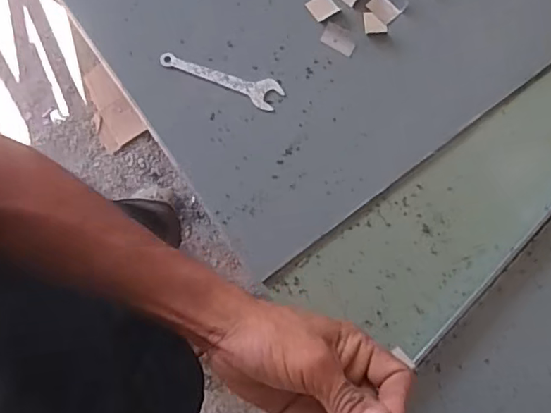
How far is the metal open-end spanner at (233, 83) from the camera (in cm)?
57.8
